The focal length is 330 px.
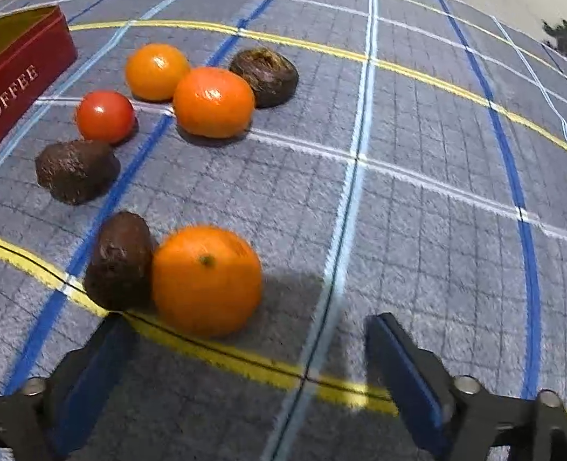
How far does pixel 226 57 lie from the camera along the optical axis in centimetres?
20.5

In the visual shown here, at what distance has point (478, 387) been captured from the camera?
0.067 metres

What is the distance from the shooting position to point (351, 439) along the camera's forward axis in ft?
0.323

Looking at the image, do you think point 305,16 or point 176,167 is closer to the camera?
point 176,167

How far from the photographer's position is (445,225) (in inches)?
5.83

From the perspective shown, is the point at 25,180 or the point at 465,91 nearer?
the point at 25,180

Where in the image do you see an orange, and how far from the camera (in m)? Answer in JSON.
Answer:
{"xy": [207, 281], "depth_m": 0.097}

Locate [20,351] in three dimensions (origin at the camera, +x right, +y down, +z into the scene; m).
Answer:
(-0.106, 0.051, 0.097)

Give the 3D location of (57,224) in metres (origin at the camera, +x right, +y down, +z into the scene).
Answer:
(-0.104, -0.002, 0.128)

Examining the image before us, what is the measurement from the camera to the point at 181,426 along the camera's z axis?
0.096m

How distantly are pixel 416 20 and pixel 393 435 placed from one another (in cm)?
36.8

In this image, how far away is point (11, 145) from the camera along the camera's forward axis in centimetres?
15.3

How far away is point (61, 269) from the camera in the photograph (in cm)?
11.8

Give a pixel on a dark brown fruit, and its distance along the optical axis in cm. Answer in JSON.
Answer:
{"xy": [119, 262], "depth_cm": 9.5}

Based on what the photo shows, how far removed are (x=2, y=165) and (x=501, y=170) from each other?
1.015 feet

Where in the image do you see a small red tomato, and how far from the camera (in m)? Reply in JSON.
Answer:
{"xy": [104, 116], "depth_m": 0.138}

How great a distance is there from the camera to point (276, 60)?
16.5cm

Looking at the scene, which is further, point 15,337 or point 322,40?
point 322,40

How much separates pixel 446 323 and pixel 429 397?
0.211 ft

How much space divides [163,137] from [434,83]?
0.196m

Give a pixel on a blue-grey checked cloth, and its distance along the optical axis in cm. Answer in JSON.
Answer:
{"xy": [440, 183], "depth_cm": 16.2}
